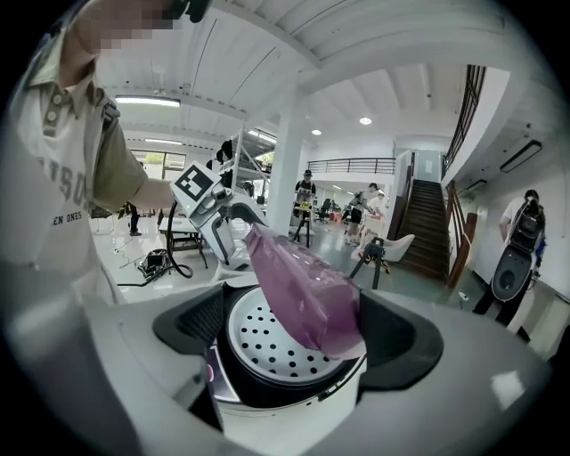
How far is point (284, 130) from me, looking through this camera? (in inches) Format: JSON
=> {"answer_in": 54.6}
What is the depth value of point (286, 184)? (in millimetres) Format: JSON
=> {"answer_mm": 1529}
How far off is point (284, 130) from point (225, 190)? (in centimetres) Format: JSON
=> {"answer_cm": 153.9}
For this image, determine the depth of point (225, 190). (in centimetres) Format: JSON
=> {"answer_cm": 24.7}
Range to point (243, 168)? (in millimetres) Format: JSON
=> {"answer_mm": 1399}
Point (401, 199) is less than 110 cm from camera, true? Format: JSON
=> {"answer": false}
